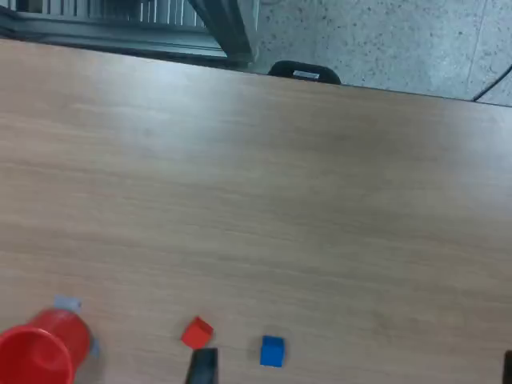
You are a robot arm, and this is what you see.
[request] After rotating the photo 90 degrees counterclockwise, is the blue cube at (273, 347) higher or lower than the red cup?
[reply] higher
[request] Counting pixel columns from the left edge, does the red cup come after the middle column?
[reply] no
